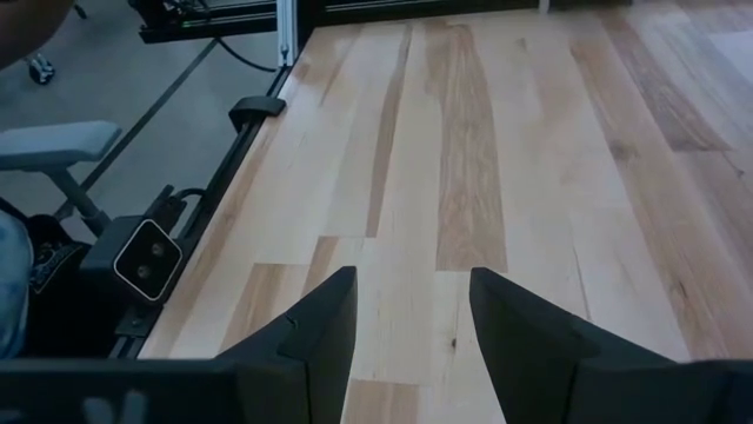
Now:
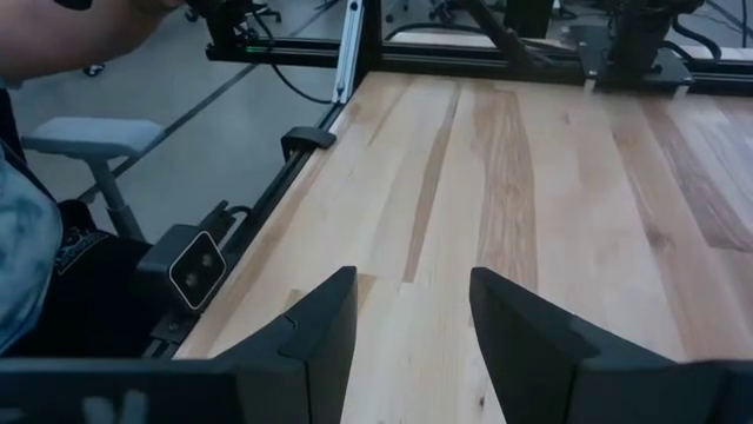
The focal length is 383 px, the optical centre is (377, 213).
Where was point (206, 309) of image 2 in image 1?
[168, 299]
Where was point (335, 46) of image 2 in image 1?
[273, 6]
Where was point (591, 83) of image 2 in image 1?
[545, 2]
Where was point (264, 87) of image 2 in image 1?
[225, 67]
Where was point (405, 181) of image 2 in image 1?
[360, 136]
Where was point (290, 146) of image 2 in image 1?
[240, 120]
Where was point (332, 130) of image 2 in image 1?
[281, 95]
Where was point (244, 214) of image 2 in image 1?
[196, 197]
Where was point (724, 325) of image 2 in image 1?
[690, 227]
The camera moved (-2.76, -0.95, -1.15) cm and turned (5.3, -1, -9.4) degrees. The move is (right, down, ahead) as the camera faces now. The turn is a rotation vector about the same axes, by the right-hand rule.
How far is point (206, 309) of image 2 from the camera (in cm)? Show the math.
Same point in image 1: (168, 299)
Lens distortion: small
Corrected for the turn = (168, 299) rotated by (-5.3, 1, 9.4) degrees = (158, 300)
Disparity in x = 158 − 206 = -48 px
Pixels from centre = 158 − 377 = -219 px
Depth = (focal length × move right − pixels from centre × move ahead) / disparity = (383 × (-2.76) − (-219) × (-1.15)) / (-48) = (-1057.08 − 251.85) / (-48) = -1308.93 / (-48) = 27.3 cm
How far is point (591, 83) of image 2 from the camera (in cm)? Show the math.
Same point in image 1: (545, 2)
Lens distortion: small
Corrected for the turn = (545, 2) rotated by (-5.3, 1, 9.4) degrees = (574, 74)
Disparity in x = 574 − 591 = -17 px
Pixels from centre = 574 − 377 = 197 px
Depth = (focal length × move right − pixels from centre × move ahead) / disparity = (383 × (-2.76) − 197 × (-1.15)) / (-17) = (-1057.08 − (-226.55)) / (-17) = -830.53 / (-17) = 48.9 cm
